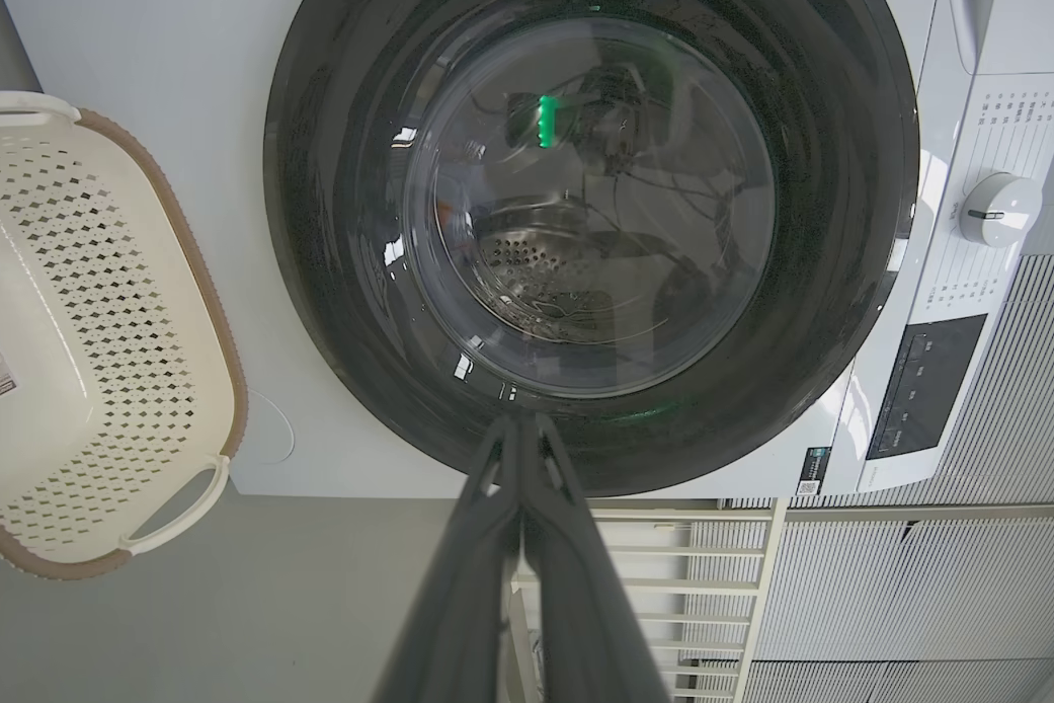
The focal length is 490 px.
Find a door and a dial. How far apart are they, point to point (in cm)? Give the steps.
Door: at (332, 241), depth ~ 36.9 cm
Dial: at (998, 208), depth ~ 33.1 cm
Difference across the image ~ 47.8 cm
Depth difference = 36.9 - 33.1 = 3.8 cm
Straight-line distance = sqrt(difference across the image**2 + depth difference**2) = sqrt(47.8**2 + 3.8**2) = 48.0 cm
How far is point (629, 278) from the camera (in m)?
0.42
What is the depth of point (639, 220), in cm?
40.2
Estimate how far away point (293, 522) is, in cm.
71.6
